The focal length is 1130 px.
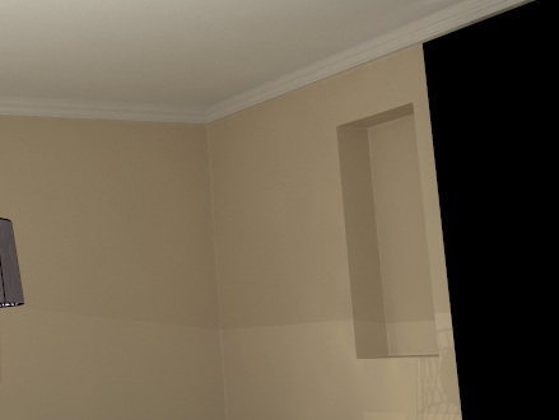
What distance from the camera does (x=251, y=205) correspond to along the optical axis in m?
7.41

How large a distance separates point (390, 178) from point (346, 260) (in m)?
0.53

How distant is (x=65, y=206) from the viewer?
723 cm

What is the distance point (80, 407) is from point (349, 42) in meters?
2.82

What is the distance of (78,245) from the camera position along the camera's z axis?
23.8 ft

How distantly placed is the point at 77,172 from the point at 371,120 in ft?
6.65

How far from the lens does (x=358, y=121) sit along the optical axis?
6.51 metres

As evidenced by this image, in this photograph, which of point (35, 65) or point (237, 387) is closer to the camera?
point (35, 65)

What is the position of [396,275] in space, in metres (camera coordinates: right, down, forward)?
(0.67, 0.37, 6.55)

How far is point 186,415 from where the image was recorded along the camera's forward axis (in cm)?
753

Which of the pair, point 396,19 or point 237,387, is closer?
point 396,19

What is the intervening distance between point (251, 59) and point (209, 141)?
4.62ft

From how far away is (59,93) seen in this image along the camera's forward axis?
23.3 feet

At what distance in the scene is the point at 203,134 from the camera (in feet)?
25.8

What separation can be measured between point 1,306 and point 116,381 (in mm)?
3825

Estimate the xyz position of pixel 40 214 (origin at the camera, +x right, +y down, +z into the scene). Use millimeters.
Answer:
(-1512, 26, 7126)

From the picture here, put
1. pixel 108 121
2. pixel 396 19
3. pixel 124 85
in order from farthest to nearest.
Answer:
pixel 108 121 → pixel 124 85 → pixel 396 19

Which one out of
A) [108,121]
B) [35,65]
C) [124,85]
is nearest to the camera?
[35,65]

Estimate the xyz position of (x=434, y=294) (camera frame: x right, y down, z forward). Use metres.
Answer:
(0.80, 0.43, 5.93)

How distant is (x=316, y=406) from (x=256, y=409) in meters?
0.67

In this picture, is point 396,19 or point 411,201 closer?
point 396,19

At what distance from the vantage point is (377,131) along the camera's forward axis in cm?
667

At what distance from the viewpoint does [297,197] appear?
6.97m
